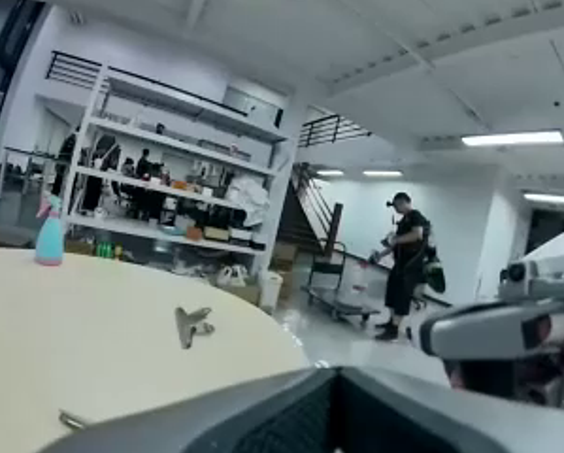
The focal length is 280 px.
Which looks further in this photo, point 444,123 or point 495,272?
point 495,272

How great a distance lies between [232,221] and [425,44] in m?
2.567

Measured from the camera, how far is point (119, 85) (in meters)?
2.320

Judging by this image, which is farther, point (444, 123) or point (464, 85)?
point (444, 123)

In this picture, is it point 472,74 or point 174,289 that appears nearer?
point 174,289

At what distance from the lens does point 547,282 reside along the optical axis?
180 millimetres

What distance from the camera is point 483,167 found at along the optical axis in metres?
4.108

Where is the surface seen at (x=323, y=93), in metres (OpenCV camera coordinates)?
(0.505, -1.734, 3.463)

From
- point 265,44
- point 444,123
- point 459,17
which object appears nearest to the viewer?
point 459,17

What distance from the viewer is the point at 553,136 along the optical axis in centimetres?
200.9

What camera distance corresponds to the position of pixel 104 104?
252.5 cm

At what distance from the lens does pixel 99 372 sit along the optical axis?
1.263 ft

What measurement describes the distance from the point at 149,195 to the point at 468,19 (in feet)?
11.050

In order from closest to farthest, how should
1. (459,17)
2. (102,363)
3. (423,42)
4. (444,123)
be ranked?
(102,363), (459,17), (423,42), (444,123)

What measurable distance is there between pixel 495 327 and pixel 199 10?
3.070 metres

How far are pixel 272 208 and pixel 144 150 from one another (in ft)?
4.964

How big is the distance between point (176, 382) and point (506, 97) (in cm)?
361.9

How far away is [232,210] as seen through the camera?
9.810ft

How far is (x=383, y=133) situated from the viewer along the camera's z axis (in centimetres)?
404.2

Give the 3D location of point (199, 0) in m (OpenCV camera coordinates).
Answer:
(-0.776, -1.937, 2.086)

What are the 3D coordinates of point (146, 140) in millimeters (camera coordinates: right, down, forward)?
(-1311, -811, 2596)

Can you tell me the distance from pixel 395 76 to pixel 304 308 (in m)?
2.764

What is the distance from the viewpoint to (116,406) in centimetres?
32.7
